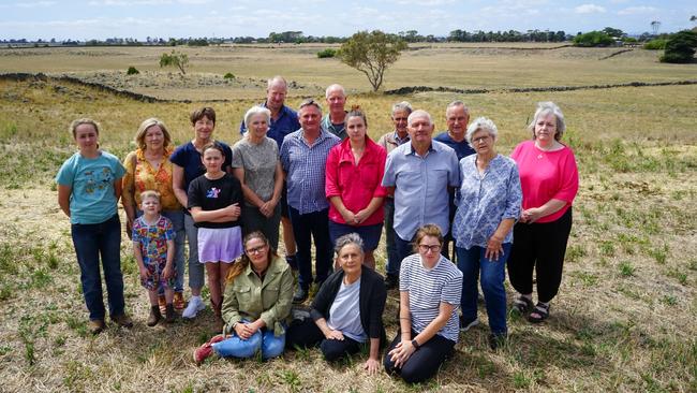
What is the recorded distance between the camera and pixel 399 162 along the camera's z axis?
451 centimetres

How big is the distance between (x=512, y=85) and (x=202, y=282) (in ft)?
145

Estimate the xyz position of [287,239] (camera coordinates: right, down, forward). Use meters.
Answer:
(-0.71, 0.51, 5.96)

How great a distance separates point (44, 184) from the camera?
1010 centimetres

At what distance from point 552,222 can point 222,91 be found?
39927mm

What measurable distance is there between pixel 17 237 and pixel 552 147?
7.01 metres

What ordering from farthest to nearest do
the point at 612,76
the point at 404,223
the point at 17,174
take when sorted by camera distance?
the point at 612,76 > the point at 17,174 > the point at 404,223

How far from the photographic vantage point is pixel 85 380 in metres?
4.00

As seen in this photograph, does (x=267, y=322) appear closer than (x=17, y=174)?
Yes

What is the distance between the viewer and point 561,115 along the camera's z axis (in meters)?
4.47

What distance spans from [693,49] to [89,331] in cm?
8154

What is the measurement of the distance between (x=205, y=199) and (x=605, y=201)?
7208 mm

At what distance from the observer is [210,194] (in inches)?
177

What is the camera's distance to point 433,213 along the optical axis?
448 cm

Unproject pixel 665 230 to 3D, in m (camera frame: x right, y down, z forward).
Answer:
(4.68, 0.50, 7.50)

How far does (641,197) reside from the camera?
904 centimetres

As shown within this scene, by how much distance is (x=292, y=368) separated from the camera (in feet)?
13.7

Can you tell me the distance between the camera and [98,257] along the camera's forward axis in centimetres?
468

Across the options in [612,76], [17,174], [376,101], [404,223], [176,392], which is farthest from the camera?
[612,76]

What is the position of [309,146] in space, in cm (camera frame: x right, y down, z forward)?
(-38, -49, 498)

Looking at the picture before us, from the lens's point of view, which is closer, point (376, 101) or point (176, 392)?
point (176, 392)

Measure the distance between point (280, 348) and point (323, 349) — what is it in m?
0.37
